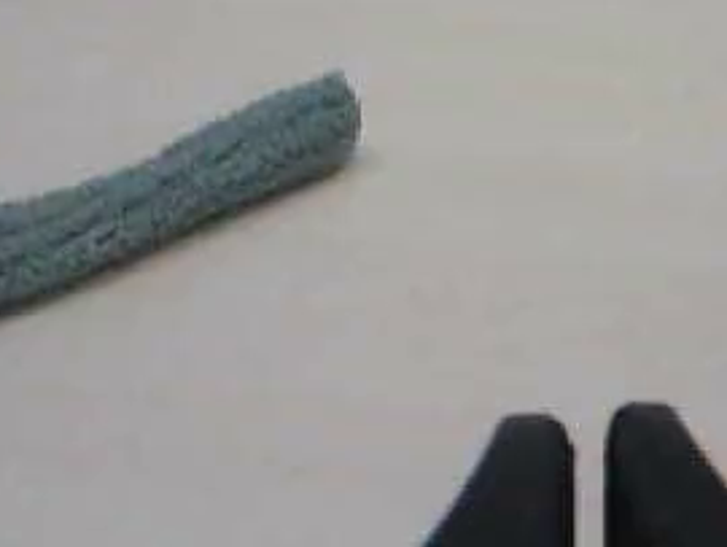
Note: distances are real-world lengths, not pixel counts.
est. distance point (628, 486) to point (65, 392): 31.3 cm
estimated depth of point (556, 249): 45.3 cm
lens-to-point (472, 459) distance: 37.5 cm
